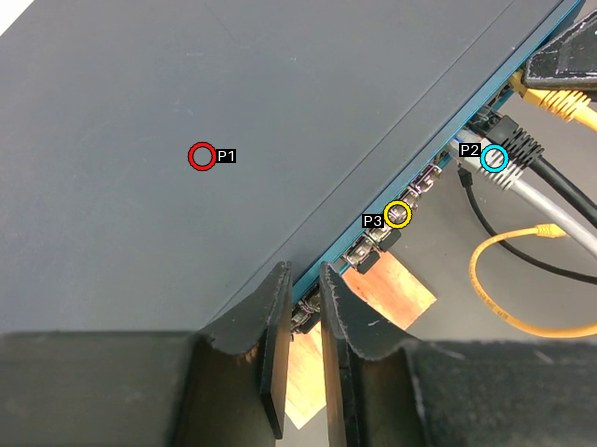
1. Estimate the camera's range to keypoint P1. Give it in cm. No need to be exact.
18 cm
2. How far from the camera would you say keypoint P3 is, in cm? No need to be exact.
16 cm
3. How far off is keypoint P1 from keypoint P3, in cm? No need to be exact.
10 cm
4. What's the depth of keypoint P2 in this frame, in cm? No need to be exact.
15 cm
